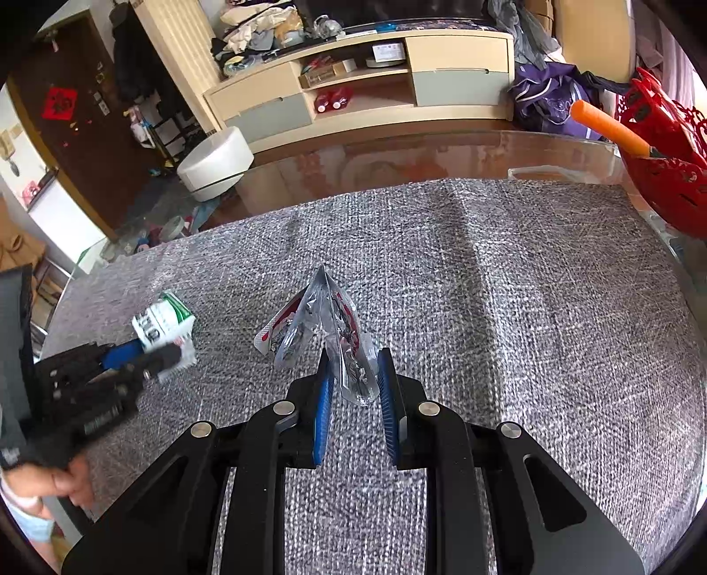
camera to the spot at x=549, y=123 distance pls Around 76.0 centimetres
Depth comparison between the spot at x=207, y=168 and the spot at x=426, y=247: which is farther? The spot at x=207, y=168
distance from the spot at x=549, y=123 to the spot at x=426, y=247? Around 119.5 centimetres
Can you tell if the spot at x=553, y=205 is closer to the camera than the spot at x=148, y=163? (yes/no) Yes
